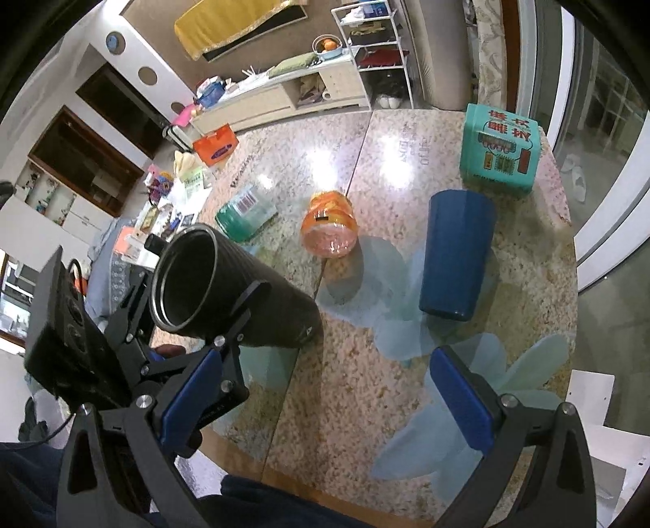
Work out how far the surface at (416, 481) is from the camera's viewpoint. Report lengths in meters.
Roughly 0.182 meters.
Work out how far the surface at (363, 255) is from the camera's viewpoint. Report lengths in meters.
Roughly 0.295 meters.
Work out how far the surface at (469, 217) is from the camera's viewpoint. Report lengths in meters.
Roughly 0.192 meters.
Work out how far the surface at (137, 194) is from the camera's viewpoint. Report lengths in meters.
Roughly 2.687 meters.
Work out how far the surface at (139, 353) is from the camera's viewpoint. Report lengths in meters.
Roughly 0.128 meters.
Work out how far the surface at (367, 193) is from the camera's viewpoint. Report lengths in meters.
Roughly 0.323 meters.
